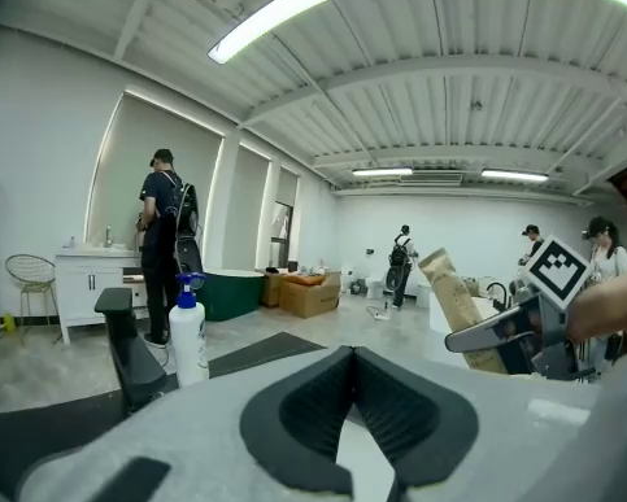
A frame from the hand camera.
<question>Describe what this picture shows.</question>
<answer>A wide-angle view from a gripper shows its dark jaws over a pale surface in a large white room, where several people, some wearing backpacks, stand near sinks, cardboard boxes and a green tub.</answer>
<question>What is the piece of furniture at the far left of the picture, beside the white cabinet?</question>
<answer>A wire-backed stool</answer>
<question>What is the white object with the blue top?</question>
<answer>It is a pump bottle.</answer>
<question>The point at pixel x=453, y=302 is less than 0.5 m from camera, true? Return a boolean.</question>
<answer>true</answer>
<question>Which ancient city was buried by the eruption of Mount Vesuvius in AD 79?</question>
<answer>Pompeii</answer>
